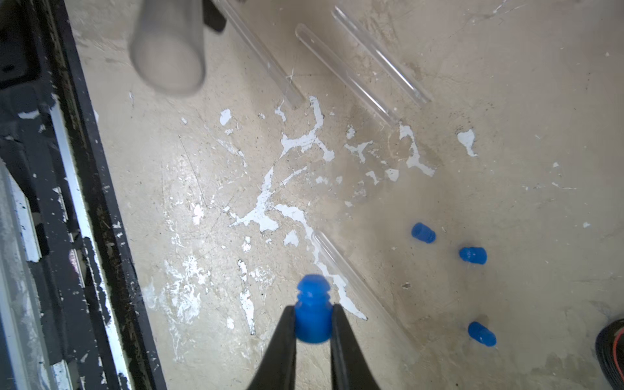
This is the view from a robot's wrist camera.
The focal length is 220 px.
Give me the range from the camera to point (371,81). Maybe 252 millimetres.
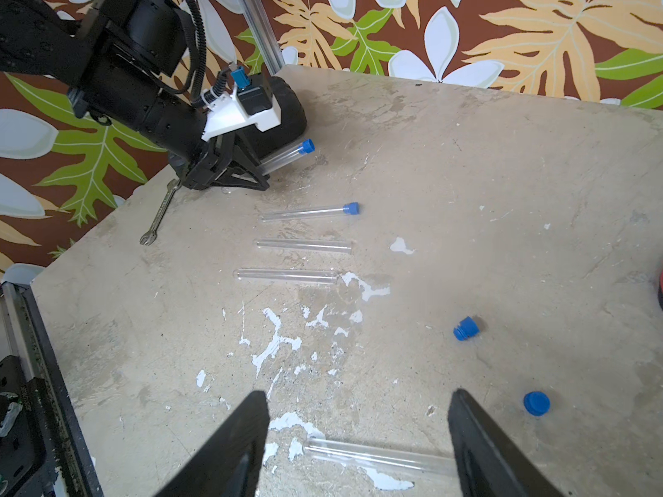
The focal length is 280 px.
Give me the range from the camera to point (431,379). Maybe 253 millimetres.
